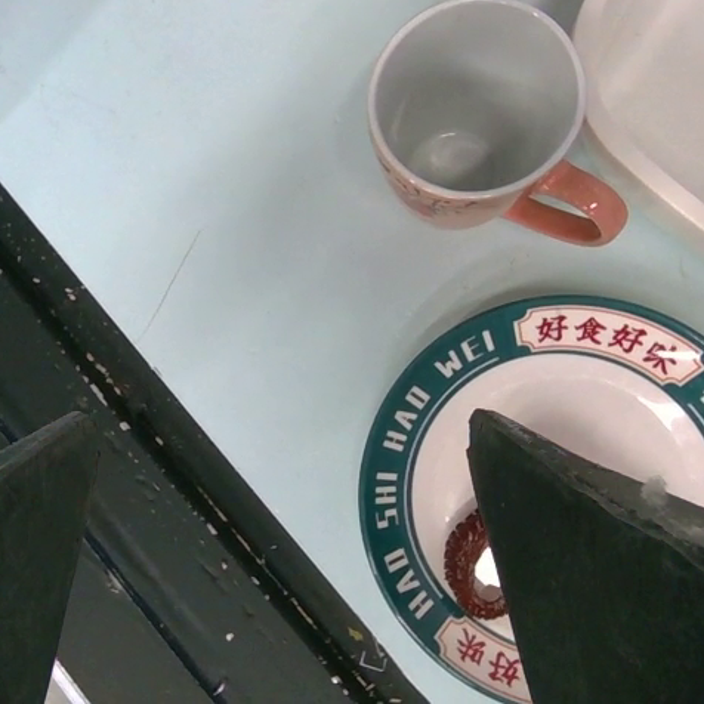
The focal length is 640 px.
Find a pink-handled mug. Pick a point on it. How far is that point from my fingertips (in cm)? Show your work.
Where the fingertips would meet: at (281, 424), depth ≈ 14.9 cm
Pink-handled mug: at (475, 83), depth ≈ 28.8 cm
Forward = object depth - fingertip depth = 28.8 - 14.9 = 13.9 cm
Right of the fingertips ≈ 8.8 cm
Down from the fingertips ≈ -13.9 cm
Straight-line distance = sqrt(forward^2 + right^2 + down^2) = sqrt(13.9^2 + 8.8^2 + (-13.9)^2) = 21.5 cm
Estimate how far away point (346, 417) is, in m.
0.345
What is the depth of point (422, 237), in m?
0.344
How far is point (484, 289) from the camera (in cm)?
33.7
